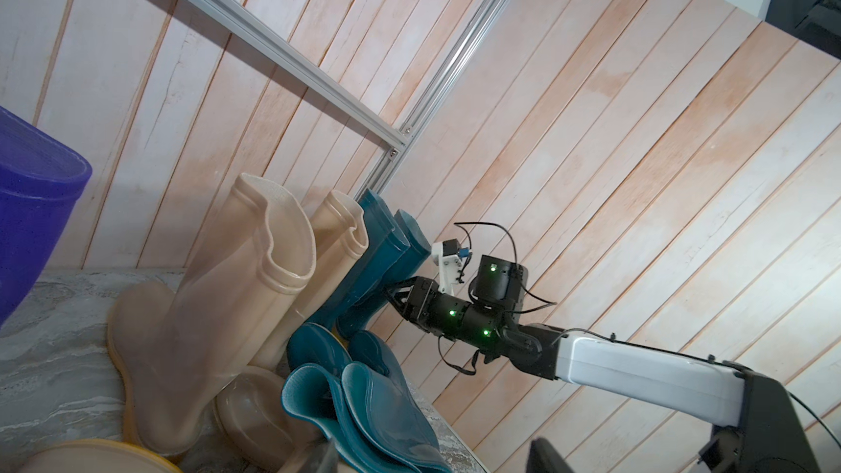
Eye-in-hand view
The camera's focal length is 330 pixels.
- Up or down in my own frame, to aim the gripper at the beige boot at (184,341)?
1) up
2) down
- 2
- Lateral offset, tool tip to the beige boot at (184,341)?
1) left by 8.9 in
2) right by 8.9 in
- 1
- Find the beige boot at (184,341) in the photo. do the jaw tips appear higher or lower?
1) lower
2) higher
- 1
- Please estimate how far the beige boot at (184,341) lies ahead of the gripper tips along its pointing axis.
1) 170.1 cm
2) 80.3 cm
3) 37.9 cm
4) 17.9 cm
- 4
